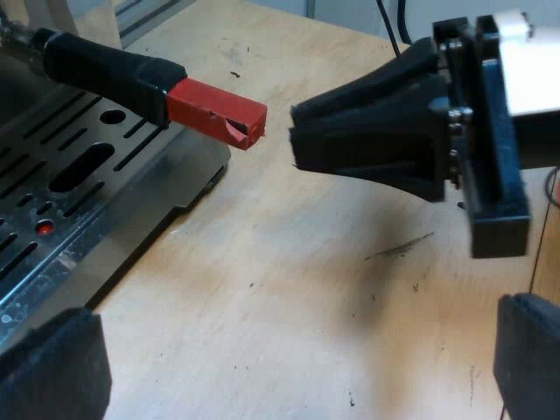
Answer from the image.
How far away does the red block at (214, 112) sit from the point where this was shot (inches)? 10.0
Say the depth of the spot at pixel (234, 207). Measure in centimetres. 42.4
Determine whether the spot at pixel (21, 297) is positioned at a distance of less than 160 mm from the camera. No
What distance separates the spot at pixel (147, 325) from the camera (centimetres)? 34.5
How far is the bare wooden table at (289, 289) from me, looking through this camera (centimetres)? 37.1
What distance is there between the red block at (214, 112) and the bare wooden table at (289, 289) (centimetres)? 15.8
